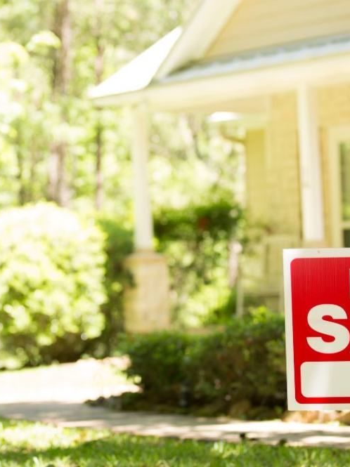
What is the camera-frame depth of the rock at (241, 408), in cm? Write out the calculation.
Opposite edges: (229, 407), (251, 407)
Real size across the line of sight ≈ 20.3 cm
Size in pixels = 251 − 229 = 22 px
Focal length ≈ 1020 px
Depth = focal length × real size ÷ size in pixels = 1020 × 20.3 ÷ 22 = 941.2 cm
